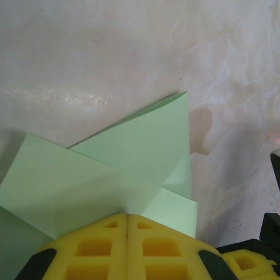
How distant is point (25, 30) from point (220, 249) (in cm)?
16.4

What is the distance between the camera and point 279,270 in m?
0.129

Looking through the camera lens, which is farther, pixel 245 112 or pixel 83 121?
pixel 245 112

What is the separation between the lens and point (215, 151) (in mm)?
137

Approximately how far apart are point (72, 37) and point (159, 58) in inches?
1.42

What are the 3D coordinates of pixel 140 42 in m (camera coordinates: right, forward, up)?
(0.000, 0.079, 0.033)

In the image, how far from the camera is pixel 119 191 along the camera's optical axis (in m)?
0.088

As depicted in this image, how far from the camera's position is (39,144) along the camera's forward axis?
62mm

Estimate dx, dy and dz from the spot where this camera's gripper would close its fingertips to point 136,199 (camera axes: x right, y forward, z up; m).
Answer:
(0.004, 0.003, 0.010)

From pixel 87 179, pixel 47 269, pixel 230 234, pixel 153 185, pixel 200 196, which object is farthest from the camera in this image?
pixel 230 234

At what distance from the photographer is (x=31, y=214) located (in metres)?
0.064

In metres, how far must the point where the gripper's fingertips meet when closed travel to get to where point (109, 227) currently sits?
0.018

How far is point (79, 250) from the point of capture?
66 millimetres

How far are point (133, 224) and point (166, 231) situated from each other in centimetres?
1.2

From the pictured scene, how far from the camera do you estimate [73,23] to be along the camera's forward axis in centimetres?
6.1

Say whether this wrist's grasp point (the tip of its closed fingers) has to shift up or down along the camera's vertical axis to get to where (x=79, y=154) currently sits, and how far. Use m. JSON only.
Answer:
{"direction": "up", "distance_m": 0.031}

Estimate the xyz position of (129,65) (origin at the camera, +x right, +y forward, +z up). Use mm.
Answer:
(-4, 78, 25)

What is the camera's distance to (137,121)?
85 millimetres

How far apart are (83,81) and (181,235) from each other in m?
0.056

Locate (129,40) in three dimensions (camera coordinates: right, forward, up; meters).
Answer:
(-0.004, 0.075, 0.033)

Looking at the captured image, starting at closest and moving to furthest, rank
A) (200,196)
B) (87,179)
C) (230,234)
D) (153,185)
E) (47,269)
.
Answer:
(47,269), (87,179), (153,185), (200,196), (230,234)

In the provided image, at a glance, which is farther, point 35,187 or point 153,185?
point 153,185

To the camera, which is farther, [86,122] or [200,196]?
[200,196]

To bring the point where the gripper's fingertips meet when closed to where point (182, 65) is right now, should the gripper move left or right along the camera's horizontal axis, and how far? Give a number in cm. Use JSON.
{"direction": "right", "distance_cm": 2.3}

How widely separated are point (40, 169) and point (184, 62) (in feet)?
0.233

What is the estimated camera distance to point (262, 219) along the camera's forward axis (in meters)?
0.255

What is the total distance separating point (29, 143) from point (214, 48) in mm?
94
